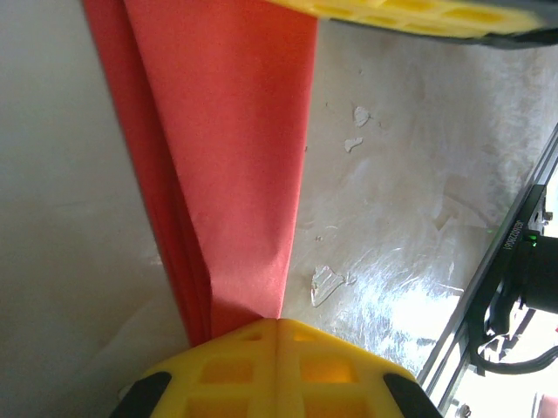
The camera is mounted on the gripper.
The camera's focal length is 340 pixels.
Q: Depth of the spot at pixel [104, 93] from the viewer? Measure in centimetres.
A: The depth is 6.0 centimetres.
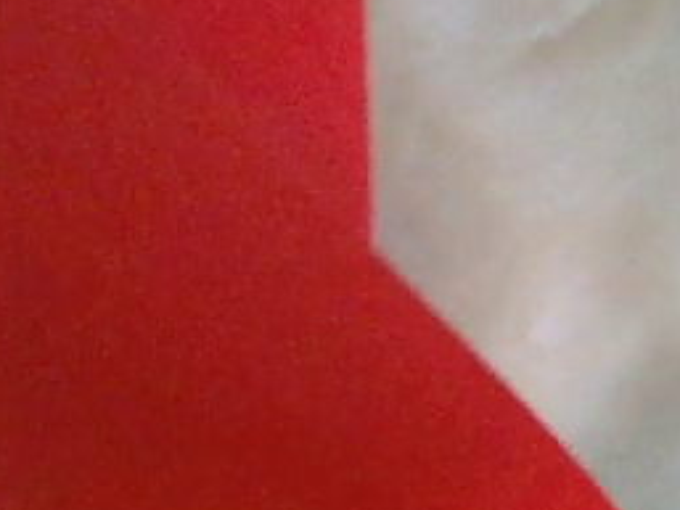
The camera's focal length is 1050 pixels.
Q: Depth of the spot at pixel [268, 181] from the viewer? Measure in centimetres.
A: The depth is 6.6 centimetres.
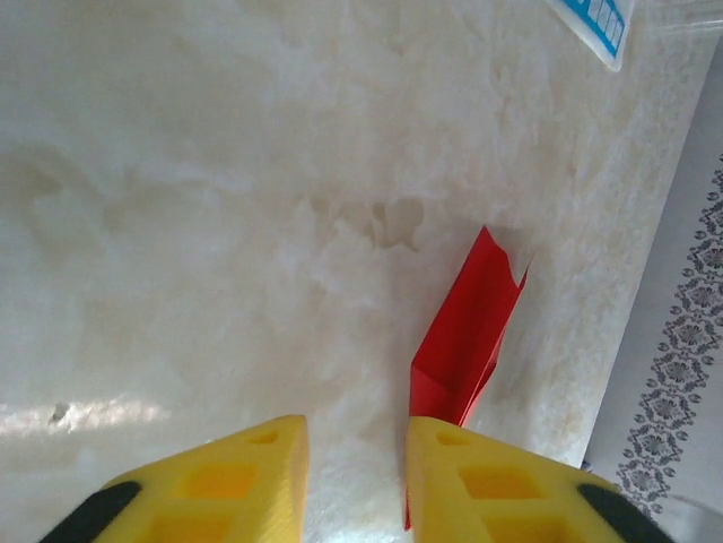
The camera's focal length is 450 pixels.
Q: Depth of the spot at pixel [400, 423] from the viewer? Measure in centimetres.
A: The depth is 26.6 centimetres.
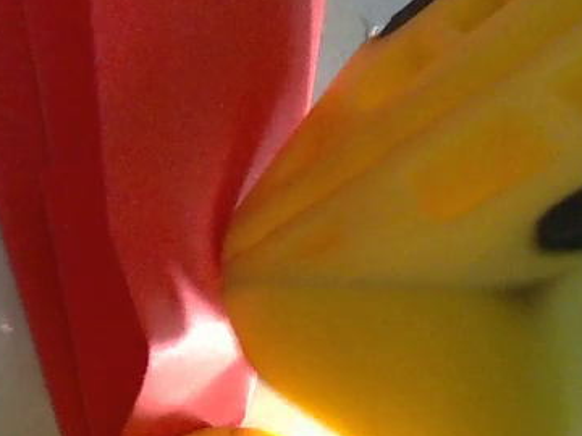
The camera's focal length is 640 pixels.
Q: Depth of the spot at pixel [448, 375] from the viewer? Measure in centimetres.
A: The depth is 4.6 centimetres.
